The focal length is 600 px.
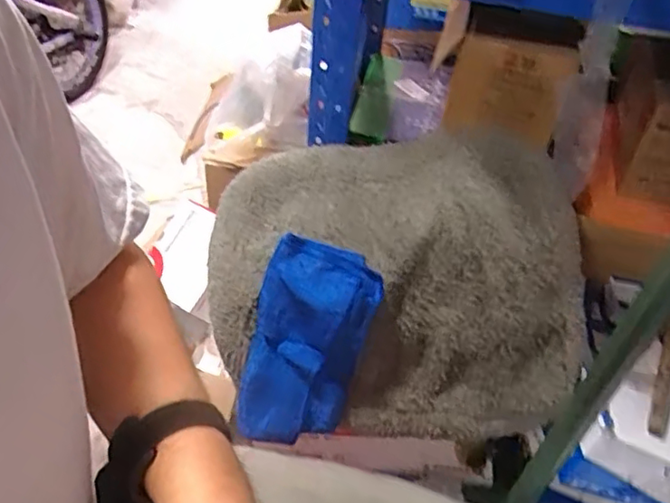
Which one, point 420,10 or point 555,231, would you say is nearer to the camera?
point 555,231

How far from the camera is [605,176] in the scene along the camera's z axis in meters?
0.997

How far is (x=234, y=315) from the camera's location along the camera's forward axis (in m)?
0.835

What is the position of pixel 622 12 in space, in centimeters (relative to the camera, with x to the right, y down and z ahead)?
(38.9, -32.4, 81.5)

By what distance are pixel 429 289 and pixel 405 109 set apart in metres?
0.491

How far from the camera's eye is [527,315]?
2.789ft

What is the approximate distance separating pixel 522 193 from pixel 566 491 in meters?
0.478

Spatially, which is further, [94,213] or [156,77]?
[156,77]

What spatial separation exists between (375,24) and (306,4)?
2.617 feet

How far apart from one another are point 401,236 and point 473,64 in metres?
0.371

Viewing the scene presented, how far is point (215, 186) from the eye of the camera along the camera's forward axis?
1.294 metres

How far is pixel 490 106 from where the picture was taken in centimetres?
104.9

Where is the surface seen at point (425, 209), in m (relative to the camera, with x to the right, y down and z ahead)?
(0.132, -0.061, 0.877)

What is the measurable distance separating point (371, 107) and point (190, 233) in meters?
0.443

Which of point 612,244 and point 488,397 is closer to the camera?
point 488,397

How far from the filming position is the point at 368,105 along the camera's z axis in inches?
48.17

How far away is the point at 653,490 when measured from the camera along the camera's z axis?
857 mm

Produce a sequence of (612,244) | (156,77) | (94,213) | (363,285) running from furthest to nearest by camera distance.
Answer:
(156,77)
(612,244)
(363,285)
(94,213)

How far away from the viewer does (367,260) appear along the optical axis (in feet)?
2.786

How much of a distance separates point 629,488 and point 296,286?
0.567m

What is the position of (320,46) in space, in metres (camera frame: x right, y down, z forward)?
(-0.021, -0.307, 0.903)

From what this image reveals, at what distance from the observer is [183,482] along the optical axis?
318 millimetres

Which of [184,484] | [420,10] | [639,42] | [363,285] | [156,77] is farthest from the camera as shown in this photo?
[156,77]
